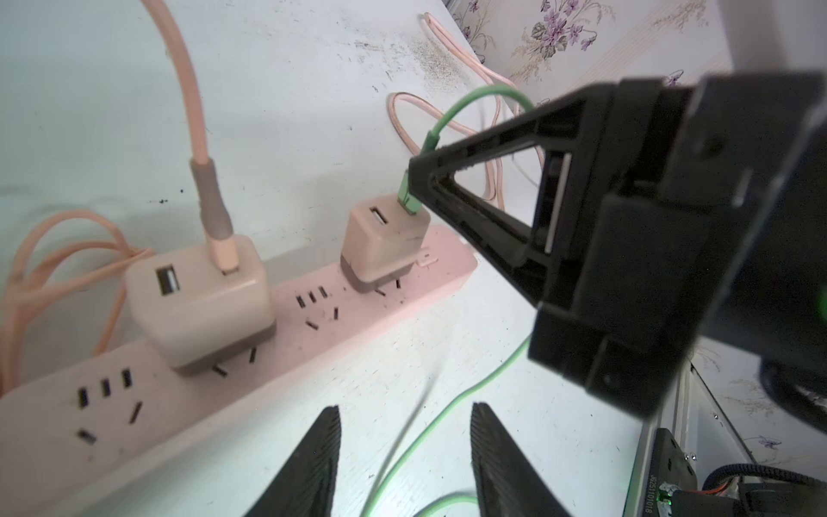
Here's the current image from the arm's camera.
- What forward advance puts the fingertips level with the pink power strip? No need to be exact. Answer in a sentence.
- The along-axis distance from the fingertips to the pink power strip works out to 10 millimeters.
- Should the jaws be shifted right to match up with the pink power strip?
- no
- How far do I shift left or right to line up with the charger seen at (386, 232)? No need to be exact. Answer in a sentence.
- Lining my fingers up with the charger seen at (386, 232) takes a sideways move of 12 millimeters left.
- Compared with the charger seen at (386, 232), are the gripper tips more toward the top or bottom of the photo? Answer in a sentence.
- The gripper tips are nearer the bottom of the photo than the charger seen at (386, 232).
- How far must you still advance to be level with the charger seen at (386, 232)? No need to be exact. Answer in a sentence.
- The approach-axis offset between the TCP and the charger seen at (386, 232) is 81 millimeters.
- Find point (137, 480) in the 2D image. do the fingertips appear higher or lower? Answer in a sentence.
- The fingertips are higher in the 2D image.
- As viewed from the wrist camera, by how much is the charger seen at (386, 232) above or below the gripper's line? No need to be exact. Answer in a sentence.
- Seen from the wrist camera, the charger seen at (386, 232) sits off the gripper axis vertically, at 28 millimeters up.
